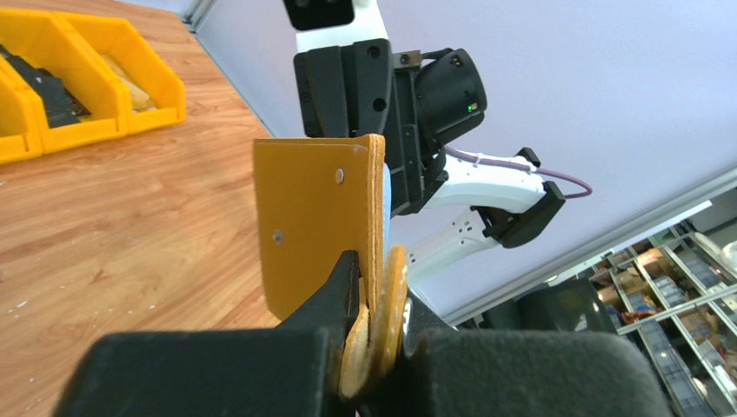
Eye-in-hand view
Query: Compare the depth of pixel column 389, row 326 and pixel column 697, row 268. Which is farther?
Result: pixel column 697, row 268
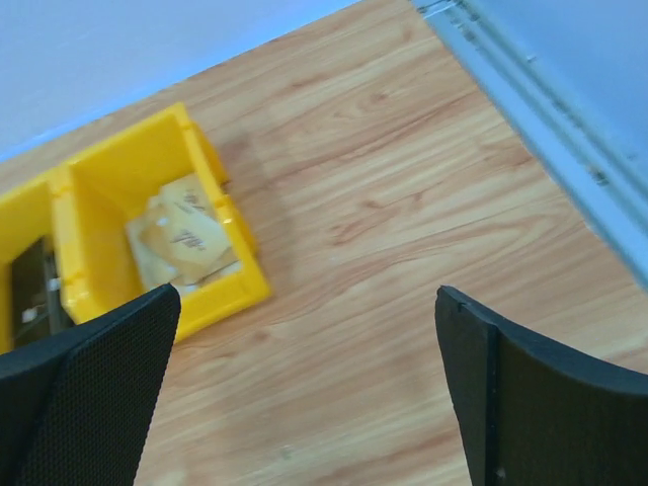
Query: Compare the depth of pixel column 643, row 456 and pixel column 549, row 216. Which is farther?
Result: pixel column 549, row 216
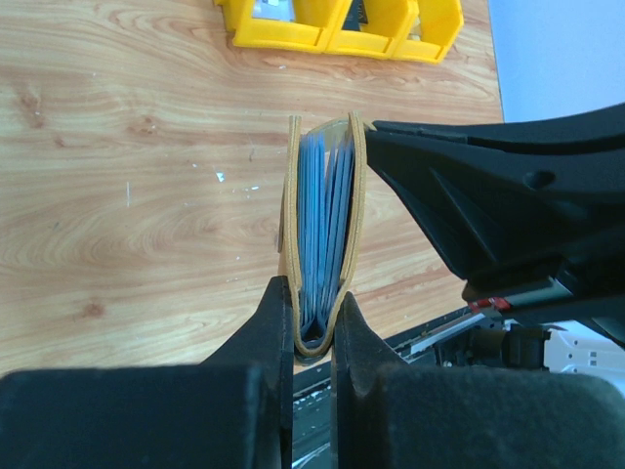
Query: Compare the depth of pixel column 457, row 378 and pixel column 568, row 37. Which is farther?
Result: pixel column 568, row 37
